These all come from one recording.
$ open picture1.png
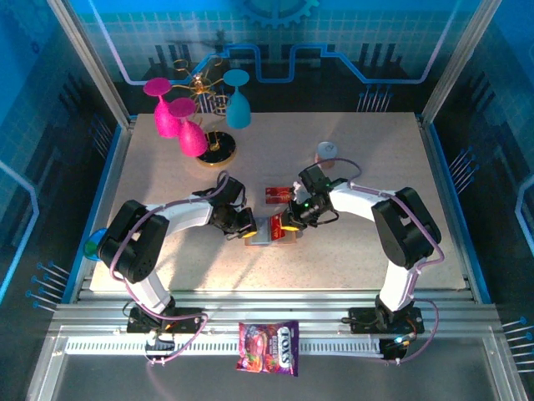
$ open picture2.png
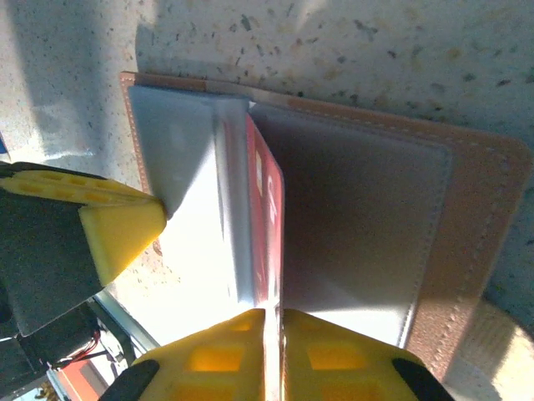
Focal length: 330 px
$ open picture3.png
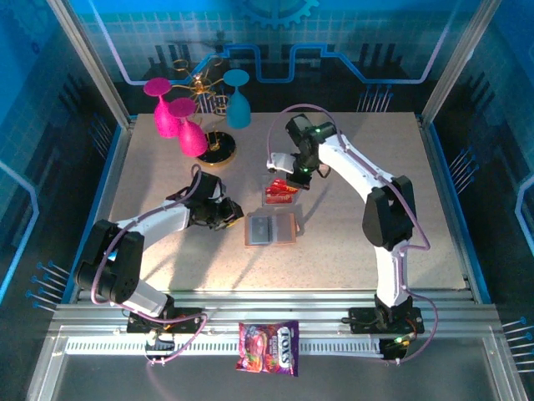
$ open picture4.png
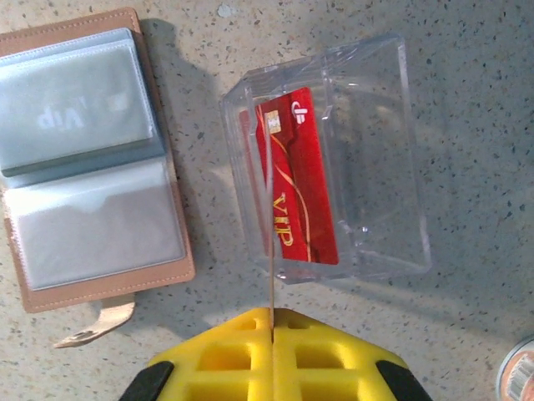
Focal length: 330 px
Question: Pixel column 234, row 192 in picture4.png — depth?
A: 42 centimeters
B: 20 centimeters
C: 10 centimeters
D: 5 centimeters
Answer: B

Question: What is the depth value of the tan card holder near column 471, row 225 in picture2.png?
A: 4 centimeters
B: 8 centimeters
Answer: B

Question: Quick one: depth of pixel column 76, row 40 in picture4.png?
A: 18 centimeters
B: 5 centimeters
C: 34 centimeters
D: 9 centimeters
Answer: A

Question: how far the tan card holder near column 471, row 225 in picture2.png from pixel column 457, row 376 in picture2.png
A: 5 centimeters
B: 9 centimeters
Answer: A

